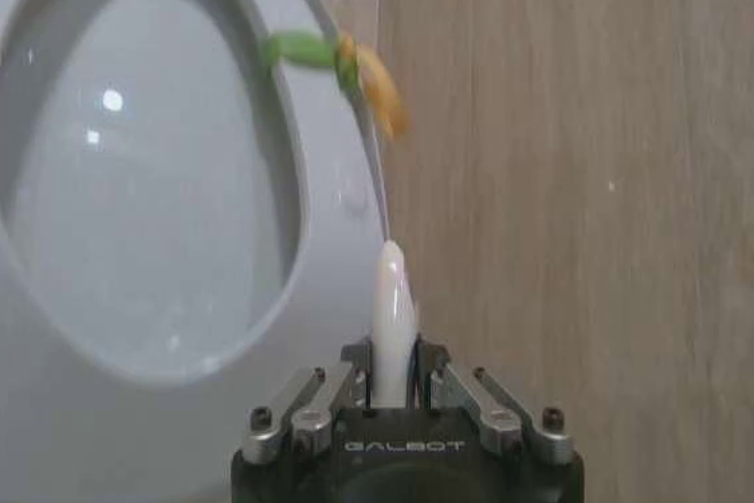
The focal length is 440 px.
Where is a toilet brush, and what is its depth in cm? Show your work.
Location: (392, 318)
Edges: (372, 324), (417, 324)
Size in pixels = 417 - 372 = 45 px
Real size ~ 2.2 cm
Depth = focal length * real size / size in pixels = 440 * 2.2 / 45 = 21.5 cm
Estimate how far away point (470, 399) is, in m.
0.143
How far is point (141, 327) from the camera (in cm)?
31.1
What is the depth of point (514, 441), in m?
0.122
